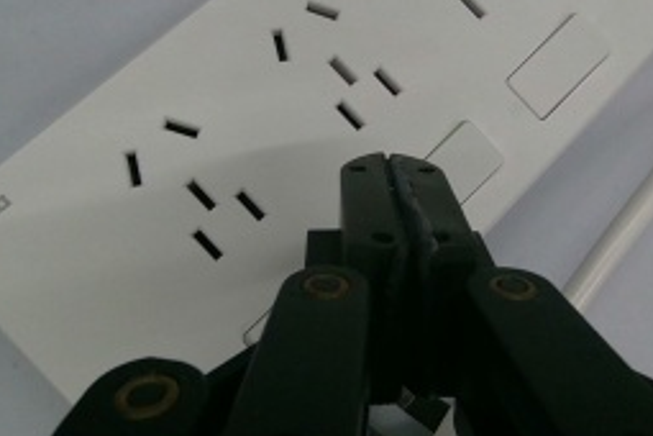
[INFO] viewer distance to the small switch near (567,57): 14.4 centimeters.
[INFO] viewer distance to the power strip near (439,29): 13.9 centimeters.
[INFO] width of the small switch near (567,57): 1.4 centimeters.
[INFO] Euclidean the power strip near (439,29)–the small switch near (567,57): 3.5 centimeters.
